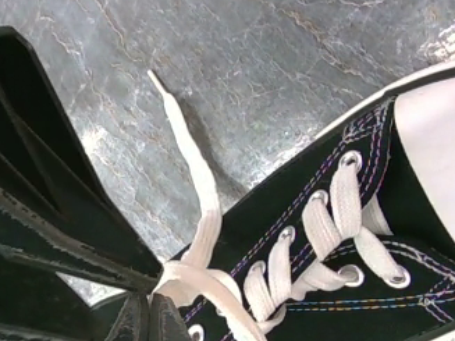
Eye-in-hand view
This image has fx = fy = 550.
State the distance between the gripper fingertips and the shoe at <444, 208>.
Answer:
9.6 cm
